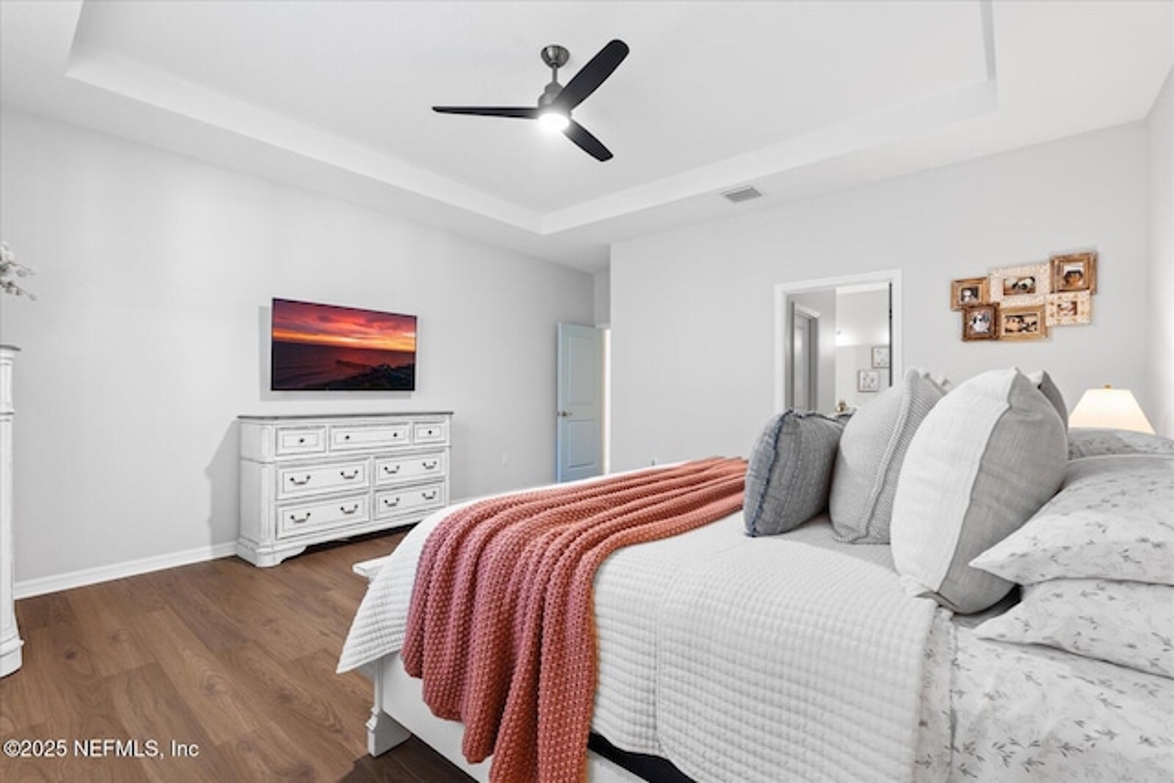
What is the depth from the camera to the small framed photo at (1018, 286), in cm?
331.6
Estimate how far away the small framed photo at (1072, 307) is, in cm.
316.8
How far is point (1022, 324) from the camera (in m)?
3.312
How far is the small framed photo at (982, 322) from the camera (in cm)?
344.3
